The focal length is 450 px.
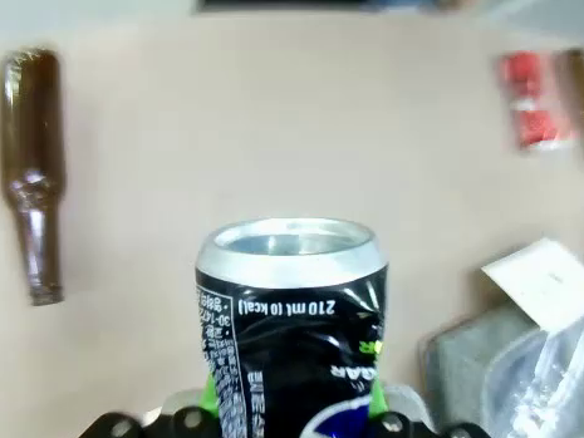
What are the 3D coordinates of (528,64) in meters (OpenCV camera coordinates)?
(0.256, -0.174, 0.432)

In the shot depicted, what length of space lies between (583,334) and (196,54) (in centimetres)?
49.5

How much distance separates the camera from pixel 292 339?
0.321ft

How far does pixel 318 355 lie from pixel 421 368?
31.7 cm

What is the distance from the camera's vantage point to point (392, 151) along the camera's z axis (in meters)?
0.38

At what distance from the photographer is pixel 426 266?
1.276 feet

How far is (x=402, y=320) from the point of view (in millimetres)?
376

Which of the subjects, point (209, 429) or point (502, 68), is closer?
point (209, 429)

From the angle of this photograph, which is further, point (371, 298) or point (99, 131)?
point (99, 131)

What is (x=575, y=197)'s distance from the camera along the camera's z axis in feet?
1.59

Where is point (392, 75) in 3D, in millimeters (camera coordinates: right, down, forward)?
(90, -130, 389)

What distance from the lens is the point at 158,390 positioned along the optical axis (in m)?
0.31

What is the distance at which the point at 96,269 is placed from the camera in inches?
12.13

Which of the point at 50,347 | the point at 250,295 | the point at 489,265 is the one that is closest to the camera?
the point at 250,295

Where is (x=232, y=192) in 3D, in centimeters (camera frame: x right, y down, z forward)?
(-4.5, -2.1, 34.4)

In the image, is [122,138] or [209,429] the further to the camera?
[122,138]

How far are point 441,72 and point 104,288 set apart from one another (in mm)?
357

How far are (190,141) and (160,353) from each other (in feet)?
0.53

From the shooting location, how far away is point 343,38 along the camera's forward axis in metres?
0.38

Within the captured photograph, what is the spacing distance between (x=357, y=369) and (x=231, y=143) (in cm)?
27.1

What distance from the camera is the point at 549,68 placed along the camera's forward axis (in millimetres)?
497

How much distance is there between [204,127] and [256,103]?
1.84 inches

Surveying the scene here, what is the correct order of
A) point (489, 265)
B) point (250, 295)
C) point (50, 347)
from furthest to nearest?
point (489, 265), point (50, 347), point (250, 295)
